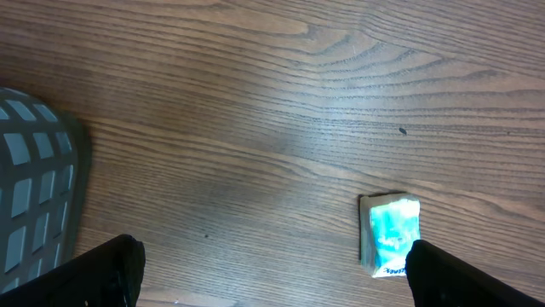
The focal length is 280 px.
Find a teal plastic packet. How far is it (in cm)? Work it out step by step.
Pixel: (388, 211)
Edge pixels: (390, 194), (390, 275)
Span in pixels = 275 - 194 = 81 px
Actual span ≈ 7.5 cm
Distance = focal length · actual span / span in pixels = 280 · 7.5 / 81 = 25.9 cm
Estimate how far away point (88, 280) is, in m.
0.07
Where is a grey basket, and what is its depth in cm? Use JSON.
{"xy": [44, 139], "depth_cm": 18.4}
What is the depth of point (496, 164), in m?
0.28
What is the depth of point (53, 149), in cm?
19.2
